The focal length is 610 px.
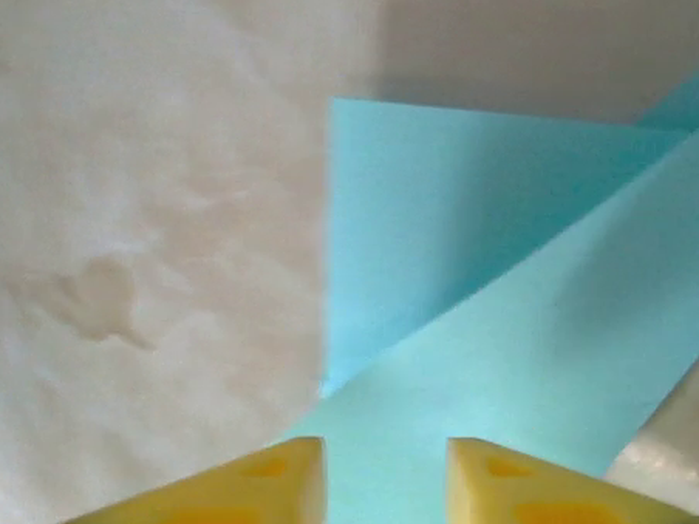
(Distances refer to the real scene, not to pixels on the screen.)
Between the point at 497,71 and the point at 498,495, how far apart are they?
0.064 m

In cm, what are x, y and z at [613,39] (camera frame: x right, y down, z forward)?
(3.9, -3.3, 8.5)

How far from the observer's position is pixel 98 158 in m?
0.168

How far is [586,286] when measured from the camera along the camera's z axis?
0.301 feet

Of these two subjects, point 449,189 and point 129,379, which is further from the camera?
point 129,379

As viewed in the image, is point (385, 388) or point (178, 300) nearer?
point (385, 388)

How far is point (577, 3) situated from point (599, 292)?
0.044 m

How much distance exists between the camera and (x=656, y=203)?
0.275ft

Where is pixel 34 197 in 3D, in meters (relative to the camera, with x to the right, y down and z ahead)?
(-0.097, -0.020, 0.193)

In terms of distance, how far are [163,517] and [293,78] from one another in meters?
0.084

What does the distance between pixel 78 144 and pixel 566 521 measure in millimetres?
156

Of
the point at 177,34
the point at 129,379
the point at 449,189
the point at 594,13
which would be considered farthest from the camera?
the point at 129,379

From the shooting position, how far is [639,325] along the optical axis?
0.295 ft

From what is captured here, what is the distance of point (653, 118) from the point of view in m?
0.085

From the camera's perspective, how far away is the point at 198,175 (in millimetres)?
146

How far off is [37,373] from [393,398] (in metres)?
0.158

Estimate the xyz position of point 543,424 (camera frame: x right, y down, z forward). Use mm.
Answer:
(33, 27, 102)

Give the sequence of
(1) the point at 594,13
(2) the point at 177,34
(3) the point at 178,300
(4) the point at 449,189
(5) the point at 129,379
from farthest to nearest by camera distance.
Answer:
(5) the point at 129,379
(3) the point at 178,300
(2) the point at 177,34
(4) the point at 449,189
(1) the point at 594,13

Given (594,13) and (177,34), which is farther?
(177,34)

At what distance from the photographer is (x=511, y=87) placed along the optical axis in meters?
0.096

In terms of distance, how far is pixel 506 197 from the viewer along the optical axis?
0.100 metres

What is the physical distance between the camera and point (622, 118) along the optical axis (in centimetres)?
8.8

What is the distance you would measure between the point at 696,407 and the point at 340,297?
6.8 centimetres
